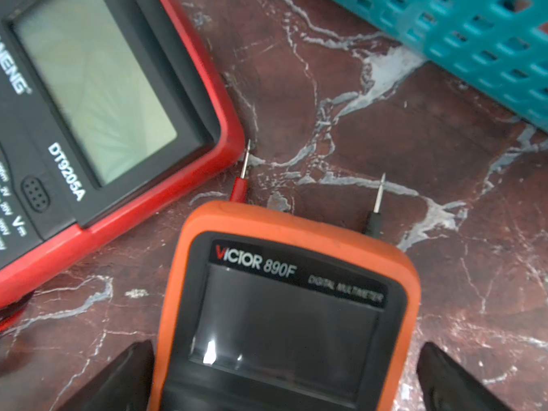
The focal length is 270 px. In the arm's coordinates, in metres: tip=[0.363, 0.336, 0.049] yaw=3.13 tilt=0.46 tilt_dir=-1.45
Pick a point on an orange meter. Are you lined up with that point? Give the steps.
Orange meter: at (292, 299)
Going straight down, the gripper lands at: (283, 356)
Gap right in the picture ≈ 0.003 m
Gap up in the picture ≈ 0.023 m
Picture right, in the arm's axes = (cos(yaw), sin(yaw)) = (cos(3.13), sin(3.13)) = (-1.000, 0.012)
Picture up, in the arm's axes = (-sin(yaw), cos(yaw)) = (-0.012, -1.000)
Move = gap right · picture right + gap up · picture up = 0.003 · (-1.000, 0.012) + 0.023 · (-0.012, -1.000) = (-0.003, -0.023) m
Goal = tip + move = (0.363, 0.336) + (-0.003, -0.023) = (0.360, 0.313) m
Length of the move = √((-0.003)² + (-0.023)²) = 0.023 m
Lined up (within 0.02 m)? 0.023 ≥ 0.02, so no
